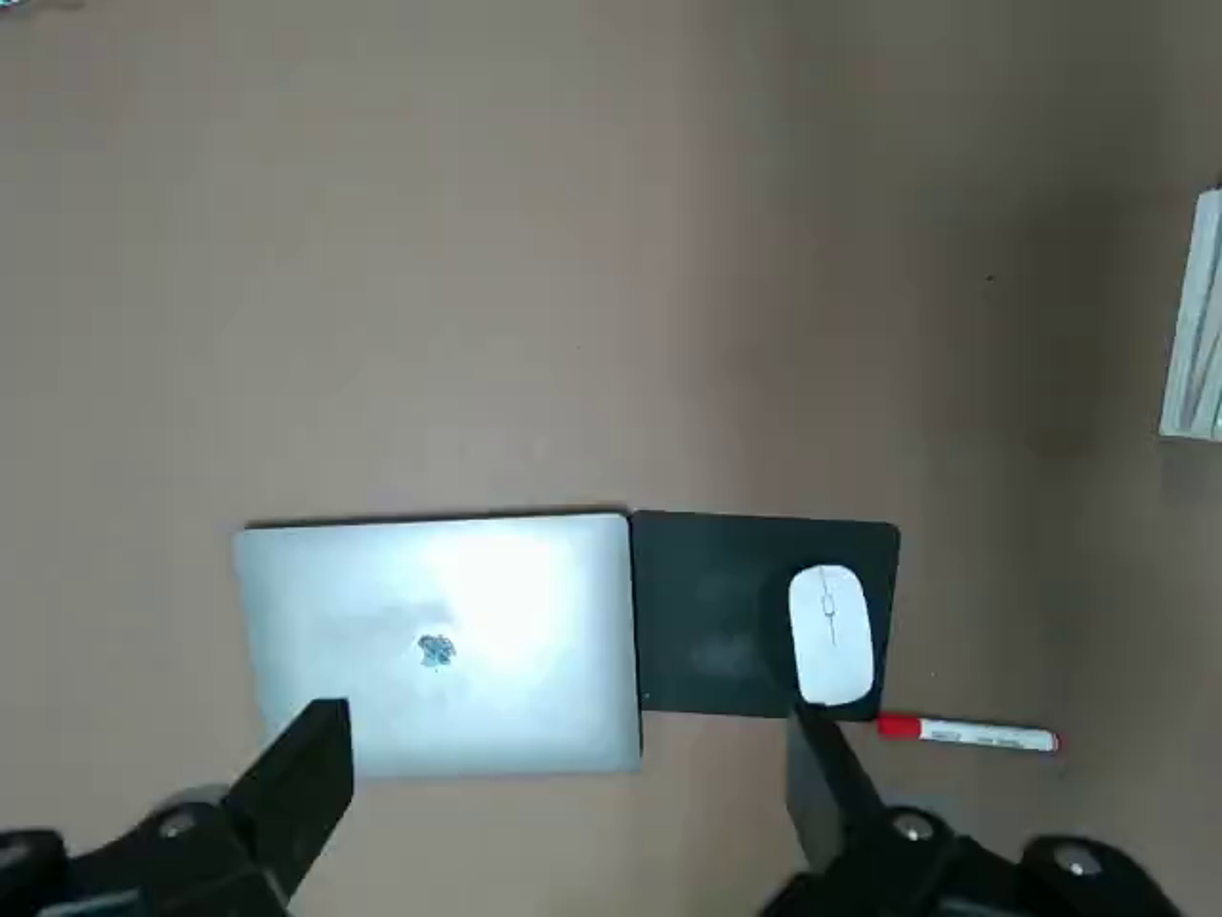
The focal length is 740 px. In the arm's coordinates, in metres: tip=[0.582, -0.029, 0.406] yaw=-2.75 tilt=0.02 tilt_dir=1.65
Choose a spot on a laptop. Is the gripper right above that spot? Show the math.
Laptop: pixel (472, 639)
Spot straight below the gripper: (615, 457)
Offset right in the picture ≈ -0.112 m
Offset up in the picture ≈ -0.141 m
Picture right, in the arm's axes = (cos(yaw), sin(yaw)) = (cos(-2.75), sin(-2.75)) = (-0.924, -0.382)
Picture up, in the arm's axes = (-sin(yaw), cos(yaw)) = (0.382, -0.924)
Move = offset right × picture right + offset up × picture up = -0.112 × (-0.924, -0.382) + (-0.141) × (0.382, -0.924) = (0.050, 0.173) m
Goal = tip + move = (0.582, -0.029) + (0.050, 0.173) = (0.632, 0.144) m
Distance to move = √(0.050² + 0.173²) = 0.180 m
Lined up (within 0.02 m)? 0.180 ≥ 0.02, so no
